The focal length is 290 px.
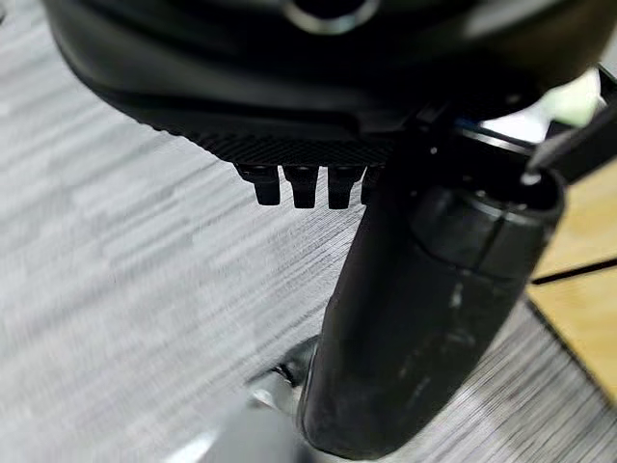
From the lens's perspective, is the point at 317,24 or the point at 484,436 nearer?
the point at 317,24

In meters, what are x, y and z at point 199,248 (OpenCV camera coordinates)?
(-0.279, 0.008, 0.648)

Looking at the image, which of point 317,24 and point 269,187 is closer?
point 317,24

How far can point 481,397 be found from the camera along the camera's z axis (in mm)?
579

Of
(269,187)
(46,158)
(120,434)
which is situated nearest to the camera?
(269,187)

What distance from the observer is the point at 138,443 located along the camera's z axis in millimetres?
534

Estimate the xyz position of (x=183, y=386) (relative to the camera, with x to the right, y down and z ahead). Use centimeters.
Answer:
(-27.2, 27.1, 56.4)

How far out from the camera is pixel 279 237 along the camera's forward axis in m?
0.660

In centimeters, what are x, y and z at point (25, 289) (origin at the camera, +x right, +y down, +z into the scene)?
(-63.3, 9.4, 61.1)

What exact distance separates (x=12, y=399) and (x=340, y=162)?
825mm

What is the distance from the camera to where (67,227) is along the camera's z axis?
2.156 ft

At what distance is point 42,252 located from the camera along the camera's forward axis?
63.7 cm

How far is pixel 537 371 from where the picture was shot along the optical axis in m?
0.594

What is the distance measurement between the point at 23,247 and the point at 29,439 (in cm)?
39.1

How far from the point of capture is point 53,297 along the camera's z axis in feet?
1.995

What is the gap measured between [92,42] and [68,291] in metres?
0.772

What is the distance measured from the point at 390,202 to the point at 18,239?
0.917 metres

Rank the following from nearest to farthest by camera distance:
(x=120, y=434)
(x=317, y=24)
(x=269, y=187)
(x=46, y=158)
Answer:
(x=317, y=24)
(x=269, y=187)
(x=120, y=434)
(x=46, y=158)

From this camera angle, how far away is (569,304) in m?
0.497

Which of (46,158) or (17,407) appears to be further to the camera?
(46,158)

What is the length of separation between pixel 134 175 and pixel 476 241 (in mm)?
833

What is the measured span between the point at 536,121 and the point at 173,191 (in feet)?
2.486

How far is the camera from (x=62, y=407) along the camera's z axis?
54.6 cm
